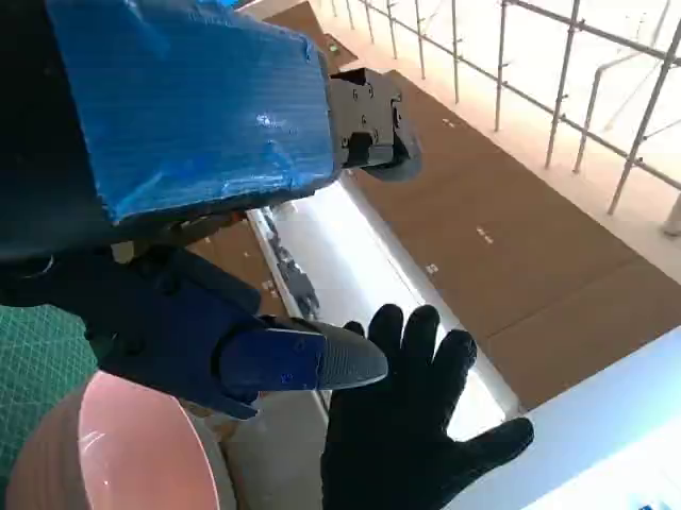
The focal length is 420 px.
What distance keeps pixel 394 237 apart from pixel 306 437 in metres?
1.173

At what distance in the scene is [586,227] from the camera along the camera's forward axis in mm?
2064

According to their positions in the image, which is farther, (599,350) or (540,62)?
(540,62)

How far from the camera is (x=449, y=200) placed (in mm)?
2377

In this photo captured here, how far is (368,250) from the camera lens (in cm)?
239.1

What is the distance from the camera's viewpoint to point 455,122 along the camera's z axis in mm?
2764

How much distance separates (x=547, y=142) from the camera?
2.735 meters

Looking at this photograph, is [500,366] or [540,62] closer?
[500,366]

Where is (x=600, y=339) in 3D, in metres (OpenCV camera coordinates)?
(1.100, 0.345, 1.741)

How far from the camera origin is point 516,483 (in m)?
0.921

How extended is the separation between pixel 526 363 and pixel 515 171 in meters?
1.156

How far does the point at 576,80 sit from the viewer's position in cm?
256.6

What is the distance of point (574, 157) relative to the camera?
8.543ft

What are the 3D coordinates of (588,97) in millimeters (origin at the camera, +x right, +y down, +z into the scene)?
(1533, -987, 2537)

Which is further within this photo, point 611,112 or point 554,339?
point 611,112

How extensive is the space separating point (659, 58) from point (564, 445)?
2200 millimetres

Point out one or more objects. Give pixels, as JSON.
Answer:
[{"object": "bowl", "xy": [108, 457]}]

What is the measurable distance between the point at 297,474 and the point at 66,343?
1402 millimetres
